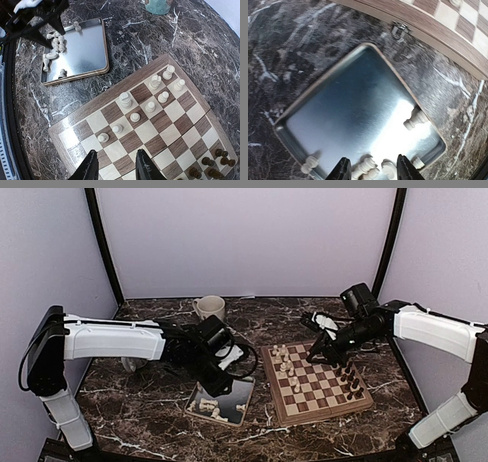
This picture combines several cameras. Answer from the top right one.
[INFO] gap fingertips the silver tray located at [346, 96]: 8.6 centimeters
